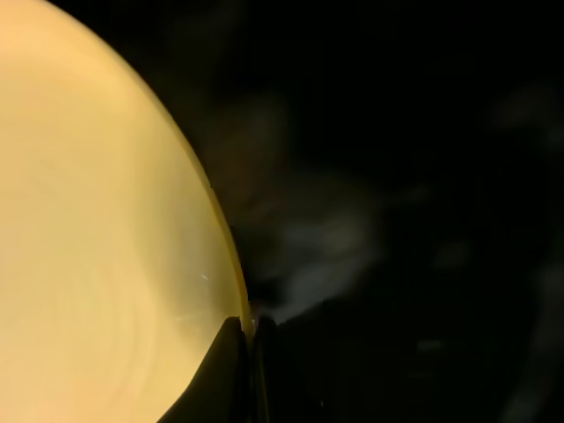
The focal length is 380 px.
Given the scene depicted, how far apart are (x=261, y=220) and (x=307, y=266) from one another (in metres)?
0.02

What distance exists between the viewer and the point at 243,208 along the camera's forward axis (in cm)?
13.3

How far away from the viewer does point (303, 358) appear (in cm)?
14.2

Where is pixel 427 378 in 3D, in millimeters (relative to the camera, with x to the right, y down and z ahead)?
(52, 61, 143)

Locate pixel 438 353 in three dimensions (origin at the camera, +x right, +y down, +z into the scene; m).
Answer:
(0.056, 0.051, 0.142)

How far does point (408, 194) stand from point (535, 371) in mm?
79

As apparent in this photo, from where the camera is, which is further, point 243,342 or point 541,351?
point 541,351

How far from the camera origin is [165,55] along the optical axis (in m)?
0.12

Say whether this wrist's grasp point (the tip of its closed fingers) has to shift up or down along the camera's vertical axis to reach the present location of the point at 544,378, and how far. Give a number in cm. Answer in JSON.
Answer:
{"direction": "down", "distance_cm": 2.5}

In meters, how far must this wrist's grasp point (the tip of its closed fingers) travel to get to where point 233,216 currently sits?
0.05

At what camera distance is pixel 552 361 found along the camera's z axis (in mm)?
142

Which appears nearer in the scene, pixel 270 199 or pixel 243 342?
pixel 243 342

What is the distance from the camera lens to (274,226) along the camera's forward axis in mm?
134

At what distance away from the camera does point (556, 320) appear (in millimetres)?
140

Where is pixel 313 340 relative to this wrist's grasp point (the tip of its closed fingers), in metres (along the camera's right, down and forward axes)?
(0.021, 0.013, 0.046)

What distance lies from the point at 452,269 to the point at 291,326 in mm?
59

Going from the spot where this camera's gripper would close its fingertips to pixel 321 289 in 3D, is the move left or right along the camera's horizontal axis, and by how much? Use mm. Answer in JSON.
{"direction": "right", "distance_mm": 23}

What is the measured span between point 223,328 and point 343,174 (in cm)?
6.9

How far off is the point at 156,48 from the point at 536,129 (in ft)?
0.41

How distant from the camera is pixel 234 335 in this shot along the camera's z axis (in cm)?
8.2

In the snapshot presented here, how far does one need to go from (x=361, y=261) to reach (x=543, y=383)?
0.08m

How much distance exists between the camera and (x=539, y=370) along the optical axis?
0.469 feet

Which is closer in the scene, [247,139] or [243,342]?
[243,342]

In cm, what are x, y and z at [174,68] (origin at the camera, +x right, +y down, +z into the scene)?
(-3.6, -4.8, 12.6)

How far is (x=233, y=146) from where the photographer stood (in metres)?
0.13
